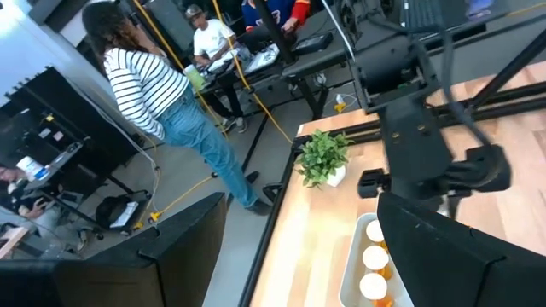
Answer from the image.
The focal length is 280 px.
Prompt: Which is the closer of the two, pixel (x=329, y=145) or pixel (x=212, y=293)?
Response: pixel (x=329, y=145)

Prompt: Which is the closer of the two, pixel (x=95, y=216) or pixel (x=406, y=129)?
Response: pixel (x=406, y=129)

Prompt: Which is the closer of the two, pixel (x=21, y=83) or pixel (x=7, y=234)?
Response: pixel (x=7, y=234)

